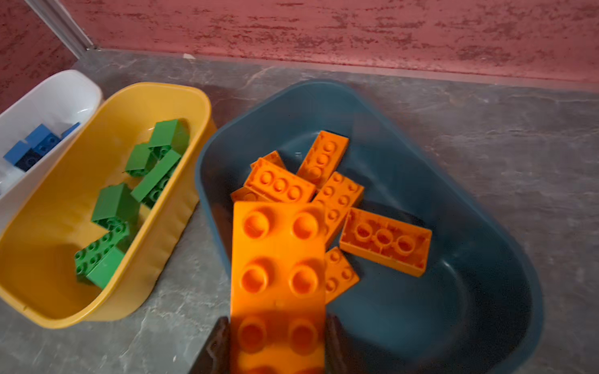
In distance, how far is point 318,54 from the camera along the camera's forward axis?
392 millimetres

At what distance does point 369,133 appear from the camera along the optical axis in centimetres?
25.4

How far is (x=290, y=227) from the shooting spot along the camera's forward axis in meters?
0.092

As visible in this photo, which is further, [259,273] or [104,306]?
[104,306]

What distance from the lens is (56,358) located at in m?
0.244

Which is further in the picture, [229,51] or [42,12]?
[42,12]

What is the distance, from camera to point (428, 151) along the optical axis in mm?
286

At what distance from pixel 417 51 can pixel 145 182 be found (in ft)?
1.145

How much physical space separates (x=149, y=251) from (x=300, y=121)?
191mm

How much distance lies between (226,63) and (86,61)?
1.091ft

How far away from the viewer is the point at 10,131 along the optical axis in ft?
1.171

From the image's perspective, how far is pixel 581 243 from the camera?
0.229 metres

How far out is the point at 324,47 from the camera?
0.379 m

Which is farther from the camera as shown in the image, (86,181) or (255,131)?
(86,181)

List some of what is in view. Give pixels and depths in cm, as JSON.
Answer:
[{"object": "long orange brick", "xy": [279, 271], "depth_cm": 9.0}, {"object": "teal tub", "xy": [496, 237], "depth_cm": 17.8}]

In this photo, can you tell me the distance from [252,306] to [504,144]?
0.949ft

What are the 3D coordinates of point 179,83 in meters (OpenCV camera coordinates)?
(-0.193, -0.155, 0.412)

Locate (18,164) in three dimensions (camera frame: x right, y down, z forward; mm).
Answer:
(-396, -30, 342)
